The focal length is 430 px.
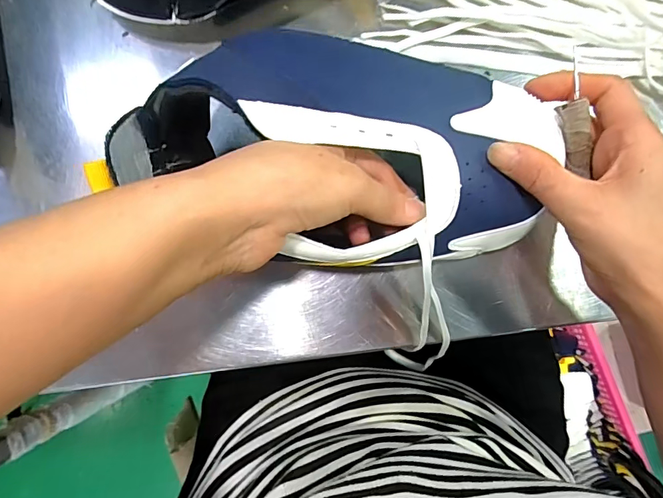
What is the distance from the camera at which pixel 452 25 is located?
0.308 metres

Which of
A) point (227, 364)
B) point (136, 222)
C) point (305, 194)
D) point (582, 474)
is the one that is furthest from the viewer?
point (582, 474)

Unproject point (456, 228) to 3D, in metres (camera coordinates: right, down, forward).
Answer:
(0.074, -0.012, 0.253)

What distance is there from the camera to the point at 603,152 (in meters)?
0.228

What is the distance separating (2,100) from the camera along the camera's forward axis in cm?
30.4

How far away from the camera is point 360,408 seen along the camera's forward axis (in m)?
0.349

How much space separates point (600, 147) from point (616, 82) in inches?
1.33

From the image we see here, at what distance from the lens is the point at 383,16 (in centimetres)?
30.9

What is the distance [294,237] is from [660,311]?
0.614 feet

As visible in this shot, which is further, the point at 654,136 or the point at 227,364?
the point at 227,364

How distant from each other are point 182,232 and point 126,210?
2.1 centimetres

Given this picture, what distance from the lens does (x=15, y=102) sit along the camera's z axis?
0.307m

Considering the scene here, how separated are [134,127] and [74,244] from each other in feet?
0.301

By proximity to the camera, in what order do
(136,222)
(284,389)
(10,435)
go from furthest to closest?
1. (10,435)
2. (284,389)
3. (136,222)

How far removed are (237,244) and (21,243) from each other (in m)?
0.076

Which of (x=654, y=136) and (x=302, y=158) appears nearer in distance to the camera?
(x=302, y=158)

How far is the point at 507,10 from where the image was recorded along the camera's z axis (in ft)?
1.014

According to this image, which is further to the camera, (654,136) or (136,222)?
(654,136)

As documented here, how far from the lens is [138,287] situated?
0.164 m

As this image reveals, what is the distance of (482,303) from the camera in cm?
30.6

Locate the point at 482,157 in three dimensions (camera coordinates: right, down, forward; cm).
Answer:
(8.4, -5.1, 23.9)

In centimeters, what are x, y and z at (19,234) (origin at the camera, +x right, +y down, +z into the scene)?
(-10.9, -0.5, 14.9)

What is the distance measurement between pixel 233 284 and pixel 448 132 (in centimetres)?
17.6
